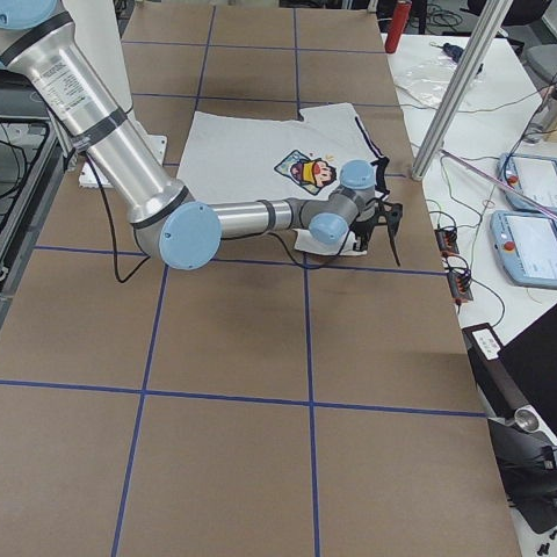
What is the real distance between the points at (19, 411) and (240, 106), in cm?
131.1
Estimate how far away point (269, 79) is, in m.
1.791
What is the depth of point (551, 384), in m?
0.889
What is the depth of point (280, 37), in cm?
199.4
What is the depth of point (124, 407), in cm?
100.1
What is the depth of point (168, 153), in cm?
151.7
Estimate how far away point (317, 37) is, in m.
1.987
